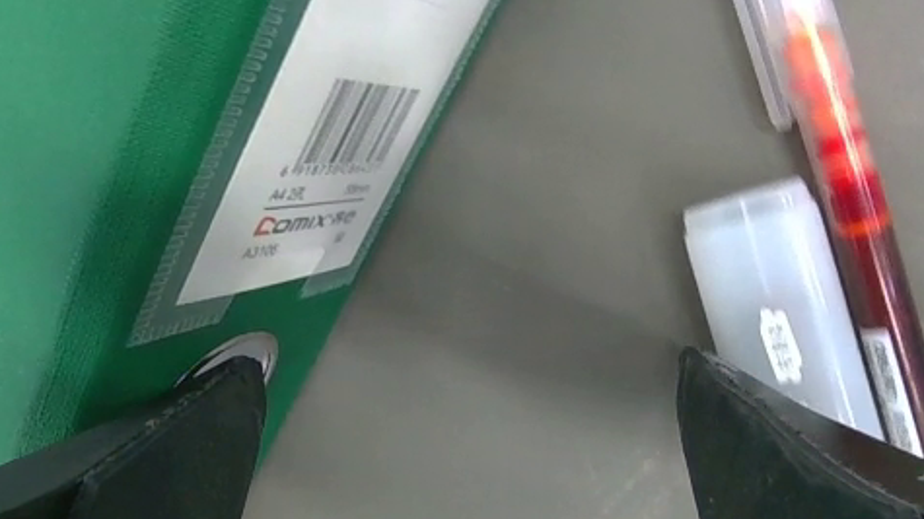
Whether the green binder located at (148, 49) is to the gripper's right. Reply YES or NO.
=> NO
What depth would a depth sensor at the camera report for the green binder located at (148, 49)? (in millimetres) A rough figure will do. Tell me briefly.
=> 94 millimeters.
